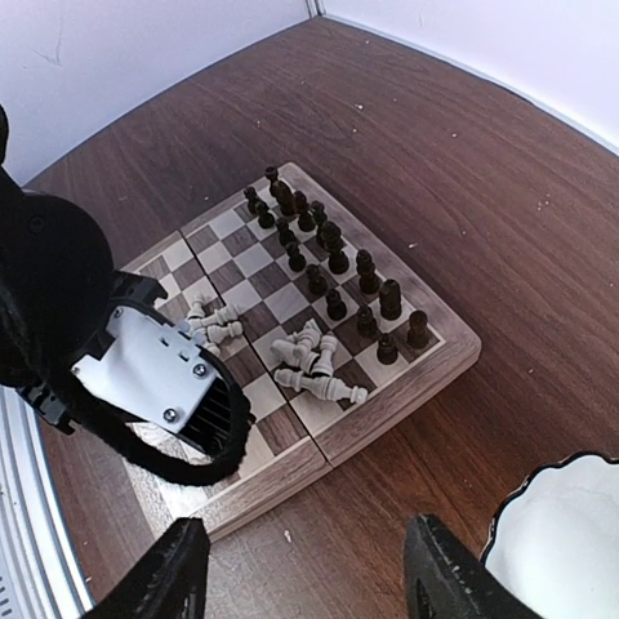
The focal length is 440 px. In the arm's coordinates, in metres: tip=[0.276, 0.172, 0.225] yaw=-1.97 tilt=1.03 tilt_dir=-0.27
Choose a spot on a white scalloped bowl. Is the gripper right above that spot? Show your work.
White scalloped bowl: pixel (583, 544)
Where the gripper would land: (371, 558)
Error right in the picture ≈ 0.150 m
Error up in the picture ≈ -0.015 m (as if seen from straight overhead; perspective puts the point's pixel above the landing spot)
Picture right, in the arm's axes = (cos(yaw), sin(yaw)) = (cos(-1.97), sin(-1.97)) = (-0.389, -0.921)
Picture up, in the arm's axes = (-sin(yaw), cos(yaw)) = (0.921, -0.389)
Move = error right × picture right + error up × picture up = 0.150 × (-0.389, -0.921) + (-0.015) × (0.921, -0.389) = (-0.072, -0.132) m
Target = tip + move = (0.276, 0.172) + (-0.072, -0.132) = (0.204, 0.040) m
Length of the move = √((-0.072)² + (-0.132)²) = 0.150 m
Lined up (within 0.02 m)? 0.150 ≥ 0.02, so no
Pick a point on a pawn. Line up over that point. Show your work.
Pawn: pixel (337, 308)
Where the gripper would land: (371, 558)
Error right in the picture ≈ -0.011 m
Error up in the picture ≈ 0.184 m
Picture right, in the arm's axes = (cos(yaw), sin(yaw)) = (cos(-1.97), sin(-1.97)) = (-0.389, -0.921)
Picture up, in the arm's axes = (-sin(yaw), cos(yaw)) = (0.921, -0.389)
Move = error right × picture right + error up × picture up = -0.011 × (-0.389, -0.921) + 0.184 × (0.921, -0.389) = (0.174, -0.061) m
Target = tip + move = (0.276, 0.172) + (0.174, -0.061) = (0.450, 0.111) m
Length of the move = √(0.174² + (-0.061)²) = 0.184 m
Lined up before moving (within 0.02 m)? 0.184 ≥ 0.02, so no
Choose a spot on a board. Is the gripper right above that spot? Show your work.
Board: pixel (222, 257)
Where the gripper would land: (371, 558)
Error right in the picture ≈ -0.116 m
Error up in the picture ≈ 0.265 m
Picture right, in the arm's axes = (cos(yaw), sin(yaw)) = (cos(-1.97), sin(-1.97)) = (-0.389, -0.921)
Picture up, in the arm's axes = (-sin(yaw), cos(yaw)) = (0.921, -0.389)
Move = error right × picture right + error up × picture up = -0.116 × (-0.389, -0.921) + 0.265 × (0.921, -0.389) = (0.289, 0.004) m
Target = tip + move = (0.276, 0.172) + (0.289, 0.004) = (0.565, 0.176) m
Length of the move = √(0.289² + 0.004²) = 0.289 m
Lined up (within 0.02 m)? 0.289 ≥ 0.02, so no
